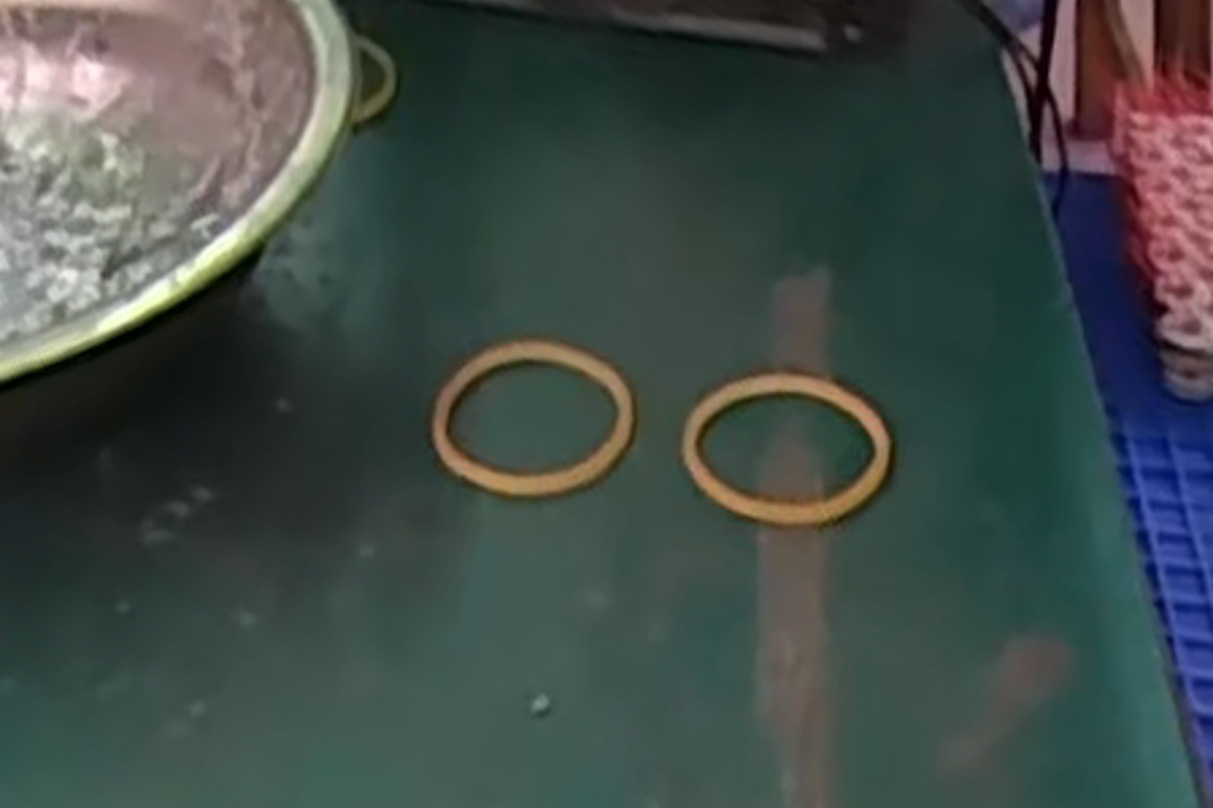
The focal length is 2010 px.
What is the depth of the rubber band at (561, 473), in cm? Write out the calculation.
Endpoints: (430, 419), (636, 419)
Physical size ~ 3.2 cm
Size in the image = 636 - 430 = 206 px
Depth = focal length * physical size / size in the image = 2010 * 3.2 / 206 = 31.2 cm
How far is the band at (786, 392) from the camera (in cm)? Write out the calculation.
Endpoints: (680, 451), (895, 451)
Physical size ~ 3.3 cm
Size in the image = 895 - 680 = 215 px
Depth = focal length * physical size / size in the image = 2010 * 3.3 / 215 = 30.9 cm
